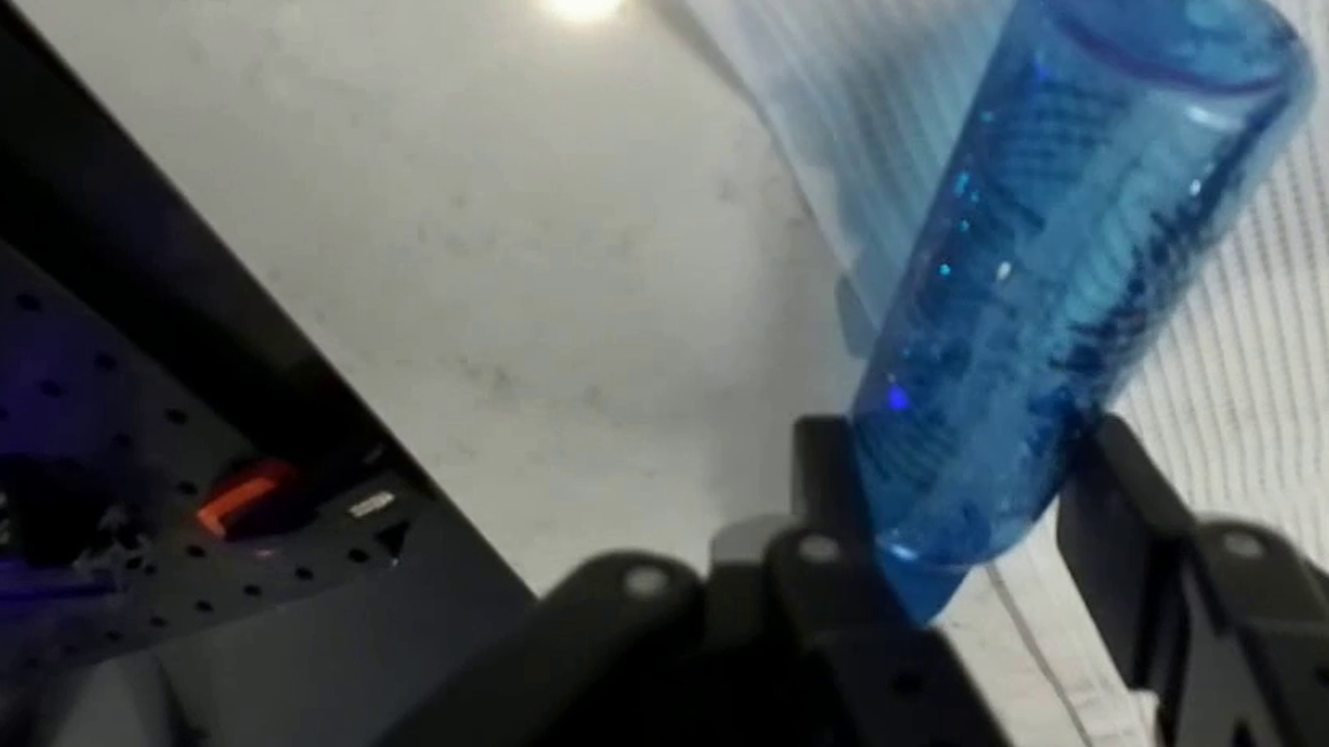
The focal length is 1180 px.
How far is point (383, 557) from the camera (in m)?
0.388
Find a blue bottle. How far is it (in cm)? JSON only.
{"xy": [1070, 231], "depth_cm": 13.0}
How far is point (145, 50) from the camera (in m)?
0.151
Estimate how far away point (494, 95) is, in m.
0.152
